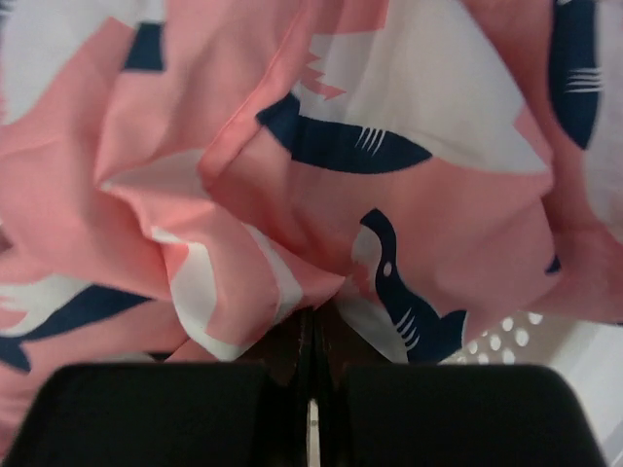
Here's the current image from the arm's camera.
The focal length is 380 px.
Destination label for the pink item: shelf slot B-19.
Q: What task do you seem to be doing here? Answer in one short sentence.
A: I seem to be handling a piece of patterned fabric in or over a perforated basket, perhaps sorting laundry.
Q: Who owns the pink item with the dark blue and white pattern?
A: Can't tell from the photo.
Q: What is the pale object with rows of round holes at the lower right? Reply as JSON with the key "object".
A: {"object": "basket"}
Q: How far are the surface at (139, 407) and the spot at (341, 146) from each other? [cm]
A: about 10.5 cm
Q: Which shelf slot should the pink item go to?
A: The pink item should go to shelf slot B-19.
